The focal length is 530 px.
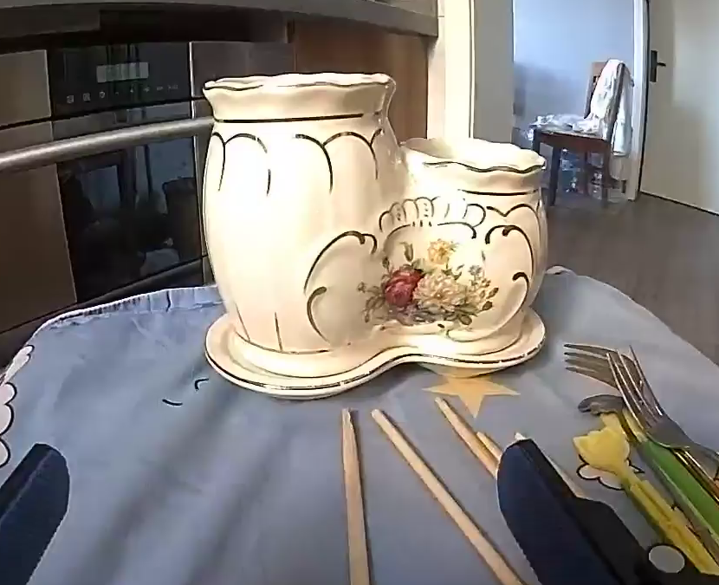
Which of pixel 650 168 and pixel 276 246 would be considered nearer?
pixel 276 246

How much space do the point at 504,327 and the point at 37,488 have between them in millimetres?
226

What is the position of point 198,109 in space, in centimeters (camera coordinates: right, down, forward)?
(-19.6, -23.1, 62.0)

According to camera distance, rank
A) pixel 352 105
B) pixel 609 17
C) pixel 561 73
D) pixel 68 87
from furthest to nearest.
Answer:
1. pixel 561 73
2. pixel 609 17
3. pixel 68 87
4. pixel 352 105

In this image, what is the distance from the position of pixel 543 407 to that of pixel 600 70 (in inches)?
128.75

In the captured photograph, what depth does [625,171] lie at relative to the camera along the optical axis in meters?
3.204

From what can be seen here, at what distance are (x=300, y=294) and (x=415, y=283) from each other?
0.055 meters

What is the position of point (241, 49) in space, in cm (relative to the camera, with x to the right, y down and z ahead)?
(-14.9, -32.6, 65.0)

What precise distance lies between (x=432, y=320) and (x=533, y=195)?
0.256 feet

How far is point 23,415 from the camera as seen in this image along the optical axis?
0.211 meters

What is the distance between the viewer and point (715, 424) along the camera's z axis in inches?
9.49

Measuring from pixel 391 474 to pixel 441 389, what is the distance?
0.237ft

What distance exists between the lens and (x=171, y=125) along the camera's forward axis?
548 millimetres

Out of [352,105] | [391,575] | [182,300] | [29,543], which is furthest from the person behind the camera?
[182,300]

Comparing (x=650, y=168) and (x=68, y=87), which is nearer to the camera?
(x=68, y=87)

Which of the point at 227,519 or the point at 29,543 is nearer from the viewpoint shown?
the point at 29,543

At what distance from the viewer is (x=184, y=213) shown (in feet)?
2.115

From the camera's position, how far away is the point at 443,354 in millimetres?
262

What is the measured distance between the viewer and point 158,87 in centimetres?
56.2

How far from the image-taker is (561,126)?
10.046 feet

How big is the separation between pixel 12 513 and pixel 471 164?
21.4cm

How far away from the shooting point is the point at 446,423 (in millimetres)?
247

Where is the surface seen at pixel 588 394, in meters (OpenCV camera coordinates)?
(0.127, 0.054, 0.270)
